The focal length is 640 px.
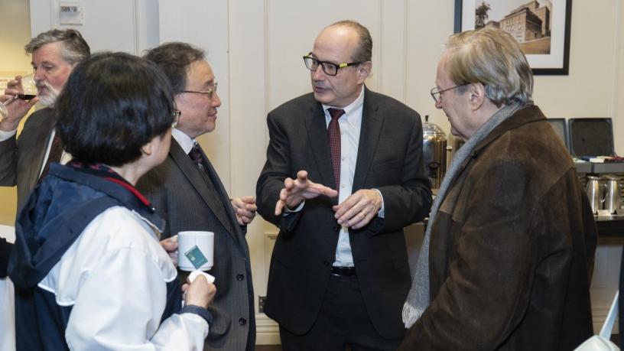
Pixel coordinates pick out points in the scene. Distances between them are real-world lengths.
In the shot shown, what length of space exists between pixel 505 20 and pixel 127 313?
347cm

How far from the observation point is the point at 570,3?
162 inches

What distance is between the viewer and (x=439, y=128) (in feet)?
12.7

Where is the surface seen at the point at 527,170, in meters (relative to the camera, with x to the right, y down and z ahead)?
(0.58, -0.01, 1.71)

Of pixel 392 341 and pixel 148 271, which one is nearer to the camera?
pixel 148 271

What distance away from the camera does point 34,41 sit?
286cm

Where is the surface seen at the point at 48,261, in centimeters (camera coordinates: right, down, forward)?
(-53, 17, 129)

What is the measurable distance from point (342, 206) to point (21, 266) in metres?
1.22

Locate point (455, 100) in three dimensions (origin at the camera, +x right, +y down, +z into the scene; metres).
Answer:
(0.44, -0.23, 1.96)

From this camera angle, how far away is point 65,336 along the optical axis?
51.8 inches

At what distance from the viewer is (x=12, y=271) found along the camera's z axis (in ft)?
4.39

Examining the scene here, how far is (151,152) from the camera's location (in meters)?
1.42

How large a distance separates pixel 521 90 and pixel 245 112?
2.39 m

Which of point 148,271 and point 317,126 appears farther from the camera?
point 317,126

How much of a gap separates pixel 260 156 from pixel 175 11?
101 centimetres

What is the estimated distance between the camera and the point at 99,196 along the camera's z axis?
1.33m

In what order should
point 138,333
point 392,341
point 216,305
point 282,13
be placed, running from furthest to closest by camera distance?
1. point 282,13
2. point 392,341
3. point 216,305
4. point 138,333

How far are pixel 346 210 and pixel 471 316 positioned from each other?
2.35 ft

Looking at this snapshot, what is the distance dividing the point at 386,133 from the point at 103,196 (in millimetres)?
1516

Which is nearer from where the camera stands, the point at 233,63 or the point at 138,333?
the point at 138,333

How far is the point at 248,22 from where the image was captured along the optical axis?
3.94 metres

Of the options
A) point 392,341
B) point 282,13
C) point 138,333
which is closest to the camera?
point 138,333

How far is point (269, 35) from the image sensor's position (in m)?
3.96
